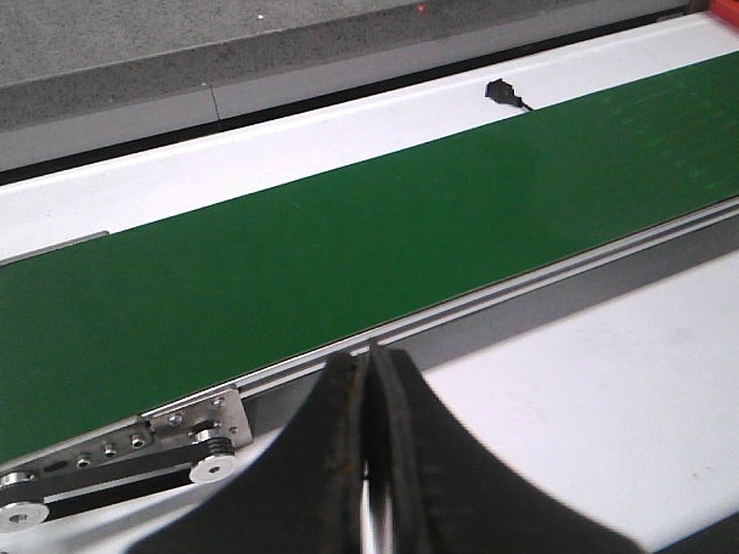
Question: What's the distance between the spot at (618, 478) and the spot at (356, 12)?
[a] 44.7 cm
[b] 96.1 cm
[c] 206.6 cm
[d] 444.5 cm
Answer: a

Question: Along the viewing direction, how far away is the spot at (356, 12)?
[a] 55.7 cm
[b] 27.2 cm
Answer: a

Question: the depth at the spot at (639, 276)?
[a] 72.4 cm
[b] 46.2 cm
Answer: b

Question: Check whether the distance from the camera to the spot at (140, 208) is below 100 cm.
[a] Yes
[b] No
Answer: a

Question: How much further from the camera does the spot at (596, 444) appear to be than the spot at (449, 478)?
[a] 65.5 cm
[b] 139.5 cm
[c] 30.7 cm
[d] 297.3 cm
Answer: c

